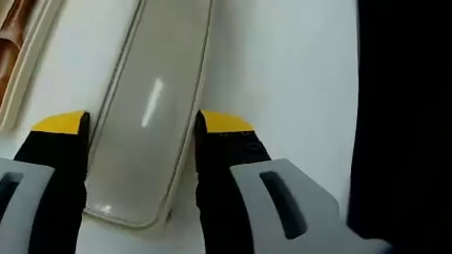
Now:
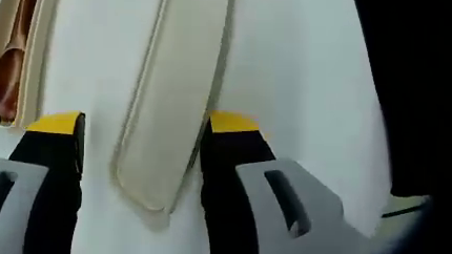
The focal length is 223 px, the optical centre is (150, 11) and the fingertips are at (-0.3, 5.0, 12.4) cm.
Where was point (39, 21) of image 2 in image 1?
[43, 17]
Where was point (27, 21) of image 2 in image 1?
[28, 11]
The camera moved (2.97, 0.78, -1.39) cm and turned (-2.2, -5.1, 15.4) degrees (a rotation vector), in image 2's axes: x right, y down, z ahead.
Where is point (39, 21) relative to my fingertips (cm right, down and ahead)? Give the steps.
Match in image 1: (43, 17)
Lens distortion: too large to triangulate
Estimated depth ≈ 15.7 cm
Right of the camera ≈ -8.6 cm
Down from the camera ≈ 0.8 cm
From the fingertips = (right, down, depth) - fingertips = (-8.6, 0.8, 15.7) - (-0.3, 5.0, 12.4) = (-8.3, -4.2, 3.3) cm
Would the fingertips close on that exact spot? no
